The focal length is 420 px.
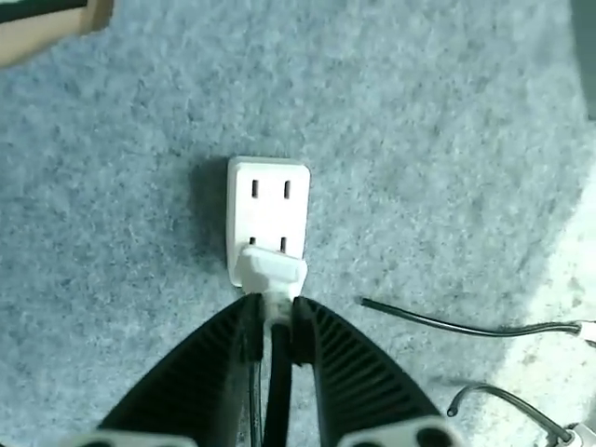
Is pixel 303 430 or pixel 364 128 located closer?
pixel 364 128

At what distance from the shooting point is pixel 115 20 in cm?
14.4

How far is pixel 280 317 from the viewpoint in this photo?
0.410 feet

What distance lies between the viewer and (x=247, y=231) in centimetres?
15.6

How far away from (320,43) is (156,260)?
10.7cm

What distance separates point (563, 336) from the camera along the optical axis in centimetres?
23.8

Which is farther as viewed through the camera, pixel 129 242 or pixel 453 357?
pixel 453 357

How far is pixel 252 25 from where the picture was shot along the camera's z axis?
0.511ft

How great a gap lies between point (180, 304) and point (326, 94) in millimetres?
105

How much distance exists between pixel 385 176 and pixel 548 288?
11.6 centimetres

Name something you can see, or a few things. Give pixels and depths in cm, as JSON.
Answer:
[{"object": "white two-prong plug", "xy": [272, 270], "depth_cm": 14.0}, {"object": "white double outlet block", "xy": [268, 199], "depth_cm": 15.5}]

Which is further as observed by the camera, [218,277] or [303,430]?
[303,430]

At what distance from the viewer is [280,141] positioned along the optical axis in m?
0.169

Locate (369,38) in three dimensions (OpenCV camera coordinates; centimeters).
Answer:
(2.4, -7.4, 16.8)

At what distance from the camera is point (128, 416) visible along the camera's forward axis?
3.14 inches

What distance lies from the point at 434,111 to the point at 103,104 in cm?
13.2

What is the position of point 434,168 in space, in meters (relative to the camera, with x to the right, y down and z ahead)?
(0.057, -0.025, 0.190)

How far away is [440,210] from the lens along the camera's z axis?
0.643 feet
